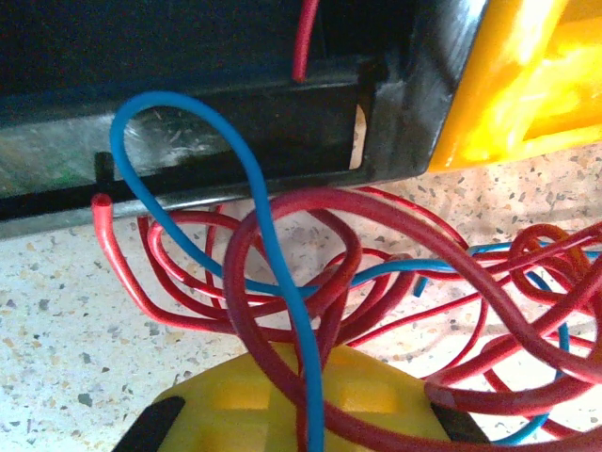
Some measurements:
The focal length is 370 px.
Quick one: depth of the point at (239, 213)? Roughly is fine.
4 in
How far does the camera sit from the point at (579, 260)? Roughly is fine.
3 in
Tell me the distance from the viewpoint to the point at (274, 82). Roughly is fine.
2 in
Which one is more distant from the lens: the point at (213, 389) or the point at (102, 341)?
The point at (102, 341)
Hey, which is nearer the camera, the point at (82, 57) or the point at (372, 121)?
The point at (372, 121)
